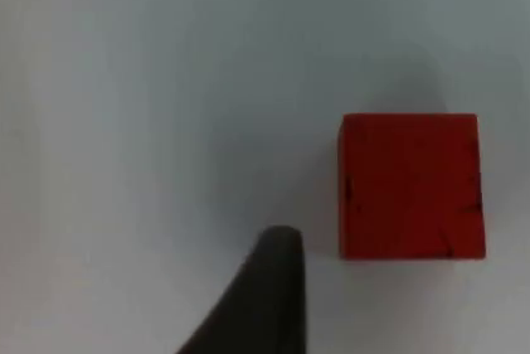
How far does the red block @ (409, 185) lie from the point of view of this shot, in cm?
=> 26.4 cm from the camera.
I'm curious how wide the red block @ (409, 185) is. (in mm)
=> Roughly 48 mm.
